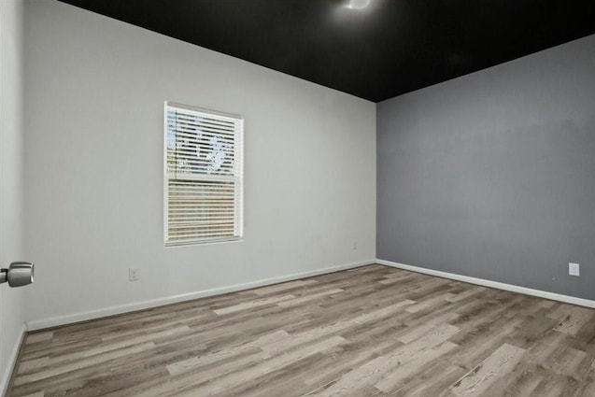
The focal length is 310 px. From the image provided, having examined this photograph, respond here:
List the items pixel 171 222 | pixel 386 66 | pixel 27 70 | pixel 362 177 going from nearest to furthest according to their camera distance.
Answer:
pixel 27 70, pixel 171 222, pixel 386 66, pixel 362 177

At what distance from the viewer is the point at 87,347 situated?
226cm

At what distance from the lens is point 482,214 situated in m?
3.99

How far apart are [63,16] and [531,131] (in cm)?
485

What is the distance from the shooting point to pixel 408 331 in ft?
8.35

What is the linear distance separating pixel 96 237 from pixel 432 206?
4.17m

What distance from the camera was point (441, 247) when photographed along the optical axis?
4.41m

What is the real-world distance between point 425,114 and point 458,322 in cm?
306

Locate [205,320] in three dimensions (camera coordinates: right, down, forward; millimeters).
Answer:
(-814, 1088, 2759)

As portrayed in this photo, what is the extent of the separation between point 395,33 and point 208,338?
3.33 metres

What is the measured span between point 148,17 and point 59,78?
0.95m

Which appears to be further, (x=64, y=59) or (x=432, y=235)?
(x=432, y=235)

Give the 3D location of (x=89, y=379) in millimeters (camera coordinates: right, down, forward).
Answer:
(-1247, 1085, 1859)

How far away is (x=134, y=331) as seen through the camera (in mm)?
2529

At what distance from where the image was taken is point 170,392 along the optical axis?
1.73 m

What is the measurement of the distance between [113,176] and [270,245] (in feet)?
6.29

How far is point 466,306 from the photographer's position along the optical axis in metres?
3.14

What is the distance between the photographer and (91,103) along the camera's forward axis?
2.75 metres

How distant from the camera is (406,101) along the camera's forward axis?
4.88m

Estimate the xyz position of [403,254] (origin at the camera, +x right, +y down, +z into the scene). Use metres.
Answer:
(1.67, 0.89, 4.90)

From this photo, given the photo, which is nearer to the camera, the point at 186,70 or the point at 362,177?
the point at 186,70

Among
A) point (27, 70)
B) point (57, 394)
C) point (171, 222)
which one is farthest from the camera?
point (171, 222)
